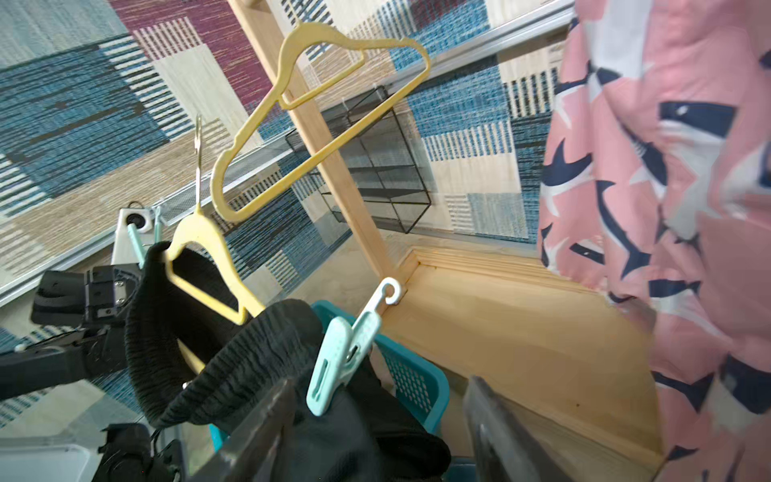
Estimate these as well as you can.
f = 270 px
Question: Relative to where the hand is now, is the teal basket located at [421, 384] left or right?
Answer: right

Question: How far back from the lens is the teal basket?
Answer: approx. 0.375 meters

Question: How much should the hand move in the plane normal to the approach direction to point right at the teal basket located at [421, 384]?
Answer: right: 0.054 meters, down: 0.247 meters

